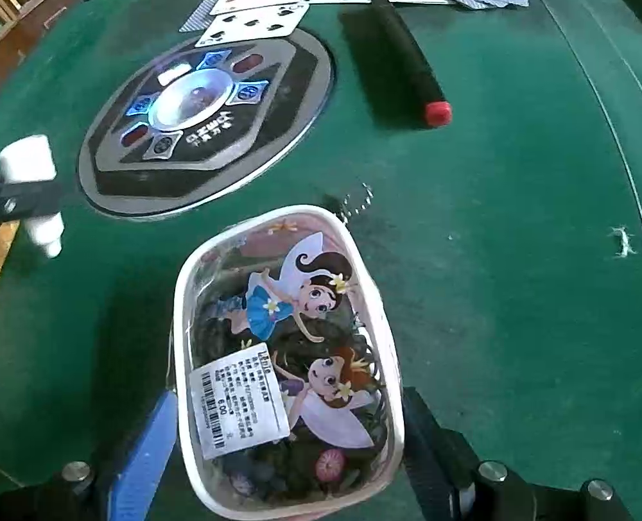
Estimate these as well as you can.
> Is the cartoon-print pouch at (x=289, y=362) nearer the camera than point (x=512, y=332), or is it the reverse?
The cartoon-print pouch at (x=289, y=362)
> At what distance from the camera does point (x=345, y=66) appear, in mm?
227 millimeters
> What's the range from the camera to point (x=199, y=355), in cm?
12.2 centimeters
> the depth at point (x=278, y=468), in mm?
98 millimeters
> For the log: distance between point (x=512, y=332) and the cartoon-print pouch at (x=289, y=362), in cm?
8.7 centimeters
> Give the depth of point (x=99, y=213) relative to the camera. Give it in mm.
213 millimeters
